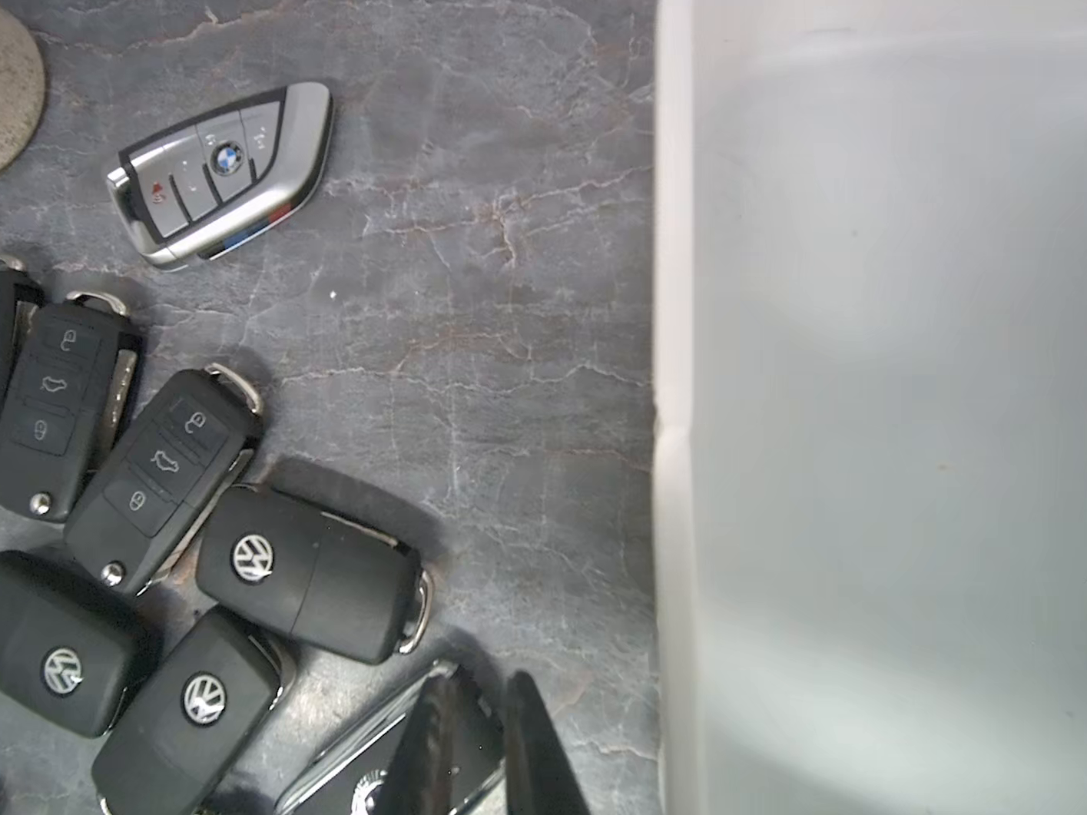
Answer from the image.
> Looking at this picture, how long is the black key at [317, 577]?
6.9 centimeters
